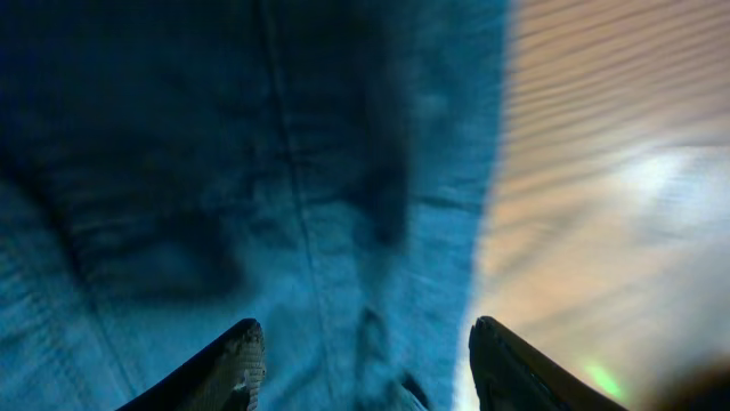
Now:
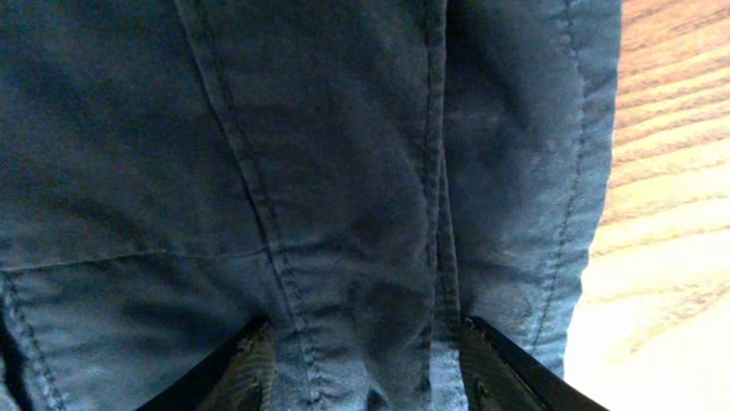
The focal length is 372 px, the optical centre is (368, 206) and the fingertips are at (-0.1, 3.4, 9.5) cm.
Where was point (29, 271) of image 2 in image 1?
[103, 228]
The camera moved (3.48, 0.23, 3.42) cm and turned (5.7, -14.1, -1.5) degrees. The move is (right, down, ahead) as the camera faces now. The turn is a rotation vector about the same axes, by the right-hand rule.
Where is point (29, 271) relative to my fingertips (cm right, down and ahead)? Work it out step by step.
Same point in image 1: (103, 228)
Lens distortion: small
Without the rotation = (103, 228) rotated by (-5.7, 14.1, 1.5) degrees = (220, 255)
Parallax in x = 220 - 29 = 191 px
Pixels from centre = 220 - 368 = -148 px
Depth = (focal length * move right - pixels from centre * move ahead) / parallax = (372 * 3.48 - (-148) * 3.42) / 191 = (1294.56 - (-506.16)) / 191 = 1800.72 / 191 = 9.4 cm
Right of the camera = (x - centre x) * depth / focal length = (29 - 368) * 9.4 / 372 = -8.6 cm
Down from the camera = (y - centre y) * depth / focal length = (271 - 206) * 9.4 / 372 = 1.6 cm
From the fingertips = (right, down, depth) - fingertips = (-8.6, 1.6, 9.4) - (-0.1, 3.4, 9.5) = (-8.5, -1.8, -0.1) cm
Would closing now pinch that exact spot? no
